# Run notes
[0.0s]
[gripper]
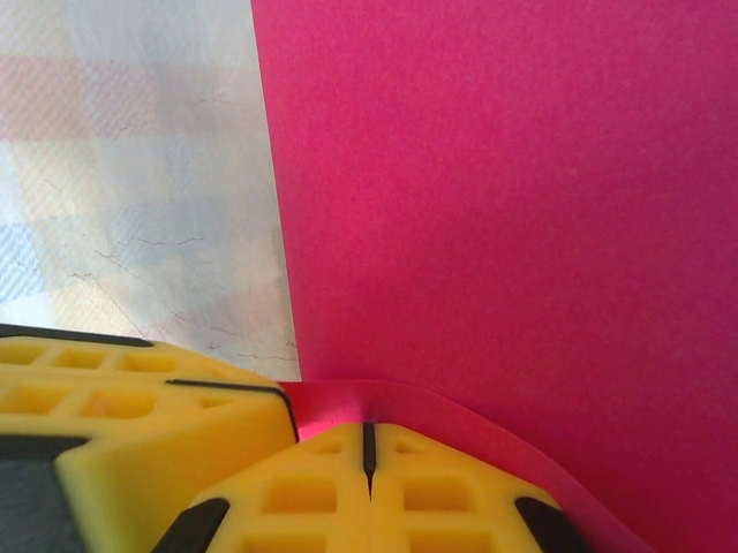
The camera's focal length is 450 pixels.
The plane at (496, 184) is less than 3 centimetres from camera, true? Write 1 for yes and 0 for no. 0
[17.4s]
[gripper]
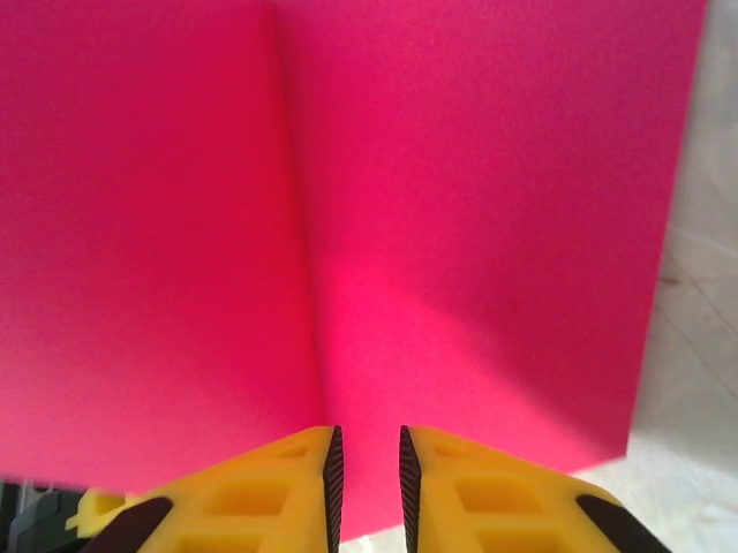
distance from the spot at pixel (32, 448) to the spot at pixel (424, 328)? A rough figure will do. ~9 centimetres
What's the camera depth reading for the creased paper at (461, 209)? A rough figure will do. It's about 10 centimetres away.
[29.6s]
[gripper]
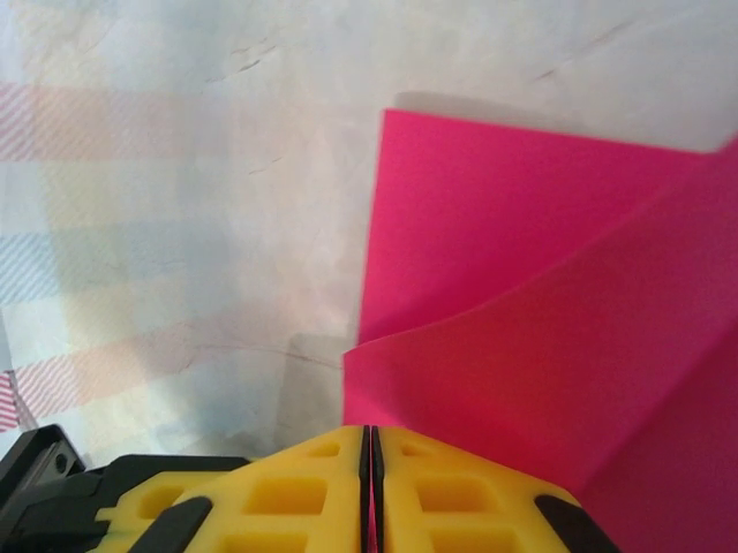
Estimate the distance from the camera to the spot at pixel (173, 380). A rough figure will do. It's about 20 centimetres away.
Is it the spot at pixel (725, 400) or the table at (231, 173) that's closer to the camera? The spot at pixel (725, 400) is the nearer one.
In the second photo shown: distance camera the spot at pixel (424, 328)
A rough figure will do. It's 11 centimetres away.
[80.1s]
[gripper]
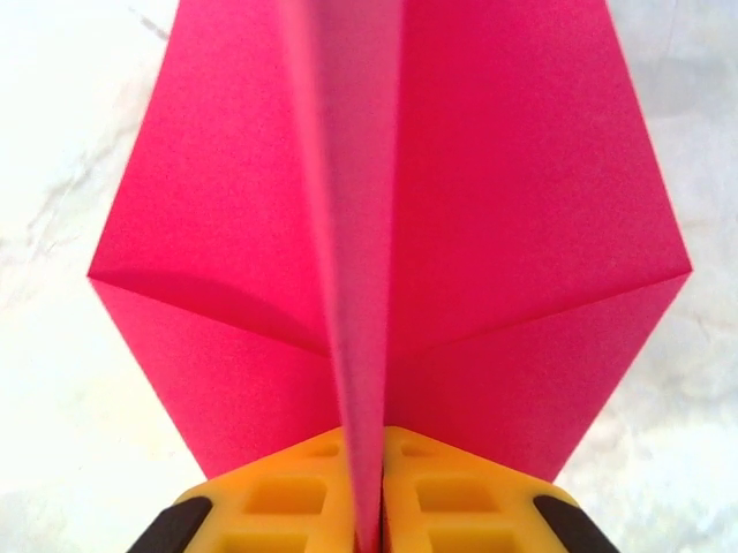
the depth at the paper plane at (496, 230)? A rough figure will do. Roughly 9 centimetres.
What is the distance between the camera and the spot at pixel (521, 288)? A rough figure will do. Roughly 9 centimetres from the viewpoint.
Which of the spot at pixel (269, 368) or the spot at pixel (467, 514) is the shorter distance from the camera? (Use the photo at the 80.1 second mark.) Pretty sure it's the spot at pixel (467, 514).
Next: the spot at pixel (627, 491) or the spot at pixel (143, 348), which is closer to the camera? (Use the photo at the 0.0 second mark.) The spot at pixel (627, 491) is in front.
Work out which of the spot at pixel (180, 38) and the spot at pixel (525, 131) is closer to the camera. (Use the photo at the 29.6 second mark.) Closer: the spot at pixel (525, 131)
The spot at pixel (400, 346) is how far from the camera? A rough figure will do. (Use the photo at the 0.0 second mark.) It's 8 centimetres away.
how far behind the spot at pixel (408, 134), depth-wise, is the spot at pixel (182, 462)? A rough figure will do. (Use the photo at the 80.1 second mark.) Roughly 4 centimetres.
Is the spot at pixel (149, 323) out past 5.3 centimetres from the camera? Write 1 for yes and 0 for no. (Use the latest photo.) 1
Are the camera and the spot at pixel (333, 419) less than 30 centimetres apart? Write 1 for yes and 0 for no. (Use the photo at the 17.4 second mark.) 1
